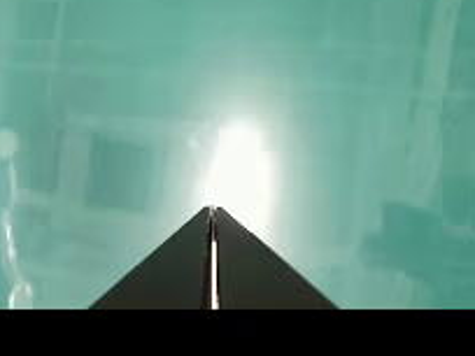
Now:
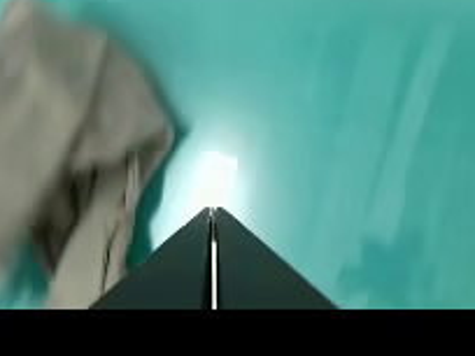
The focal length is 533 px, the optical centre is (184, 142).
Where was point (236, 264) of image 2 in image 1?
on the gripper
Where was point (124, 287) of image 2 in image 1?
on the gripper
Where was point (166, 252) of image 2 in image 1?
on the gripper
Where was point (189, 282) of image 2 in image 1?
on the gripper
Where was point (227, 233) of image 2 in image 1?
on the gripper
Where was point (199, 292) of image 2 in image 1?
on the gripper
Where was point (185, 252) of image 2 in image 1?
on the gripper
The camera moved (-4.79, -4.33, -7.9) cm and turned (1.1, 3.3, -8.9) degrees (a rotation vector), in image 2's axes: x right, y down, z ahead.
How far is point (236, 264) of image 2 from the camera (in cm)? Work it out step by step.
Match in image 1: it moves with the camera, so can't triangulate
Estimated depth ≈ 12.6 cm
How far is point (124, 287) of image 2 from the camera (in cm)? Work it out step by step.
Match in image 1: it moves with the camera, so can't triangulate
Estimated depth ≈ 11.1 cm
